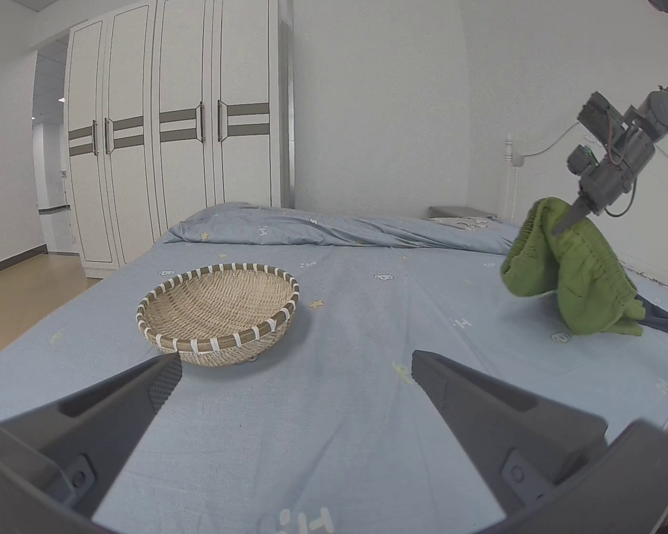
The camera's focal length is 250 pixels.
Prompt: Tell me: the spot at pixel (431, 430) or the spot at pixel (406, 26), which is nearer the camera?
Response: The spot at pixel (431, 430) is closer to the camera.

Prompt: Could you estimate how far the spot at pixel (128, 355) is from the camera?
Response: It's roughly 30.5 cm from the lens.

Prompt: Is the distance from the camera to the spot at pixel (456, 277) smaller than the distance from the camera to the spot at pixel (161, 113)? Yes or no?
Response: yes

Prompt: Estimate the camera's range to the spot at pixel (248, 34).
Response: Looks like 96.4 cm.

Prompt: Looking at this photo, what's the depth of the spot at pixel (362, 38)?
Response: Roughly 145.7 cm.

